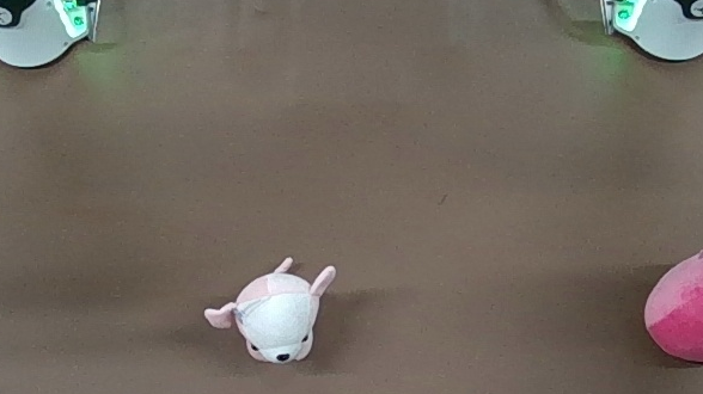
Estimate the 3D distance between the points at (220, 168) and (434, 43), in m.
0.406
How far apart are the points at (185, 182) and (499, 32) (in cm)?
57.1
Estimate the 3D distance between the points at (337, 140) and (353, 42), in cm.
18.0
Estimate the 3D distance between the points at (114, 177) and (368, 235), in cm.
40.5
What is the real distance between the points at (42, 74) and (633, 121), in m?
0.954
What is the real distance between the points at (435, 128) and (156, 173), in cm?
44.3
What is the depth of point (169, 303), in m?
1.144
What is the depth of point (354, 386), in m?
1.098
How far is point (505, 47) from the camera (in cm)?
129.2
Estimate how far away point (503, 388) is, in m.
1.090
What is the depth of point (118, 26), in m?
1.323
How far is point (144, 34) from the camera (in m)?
1.308
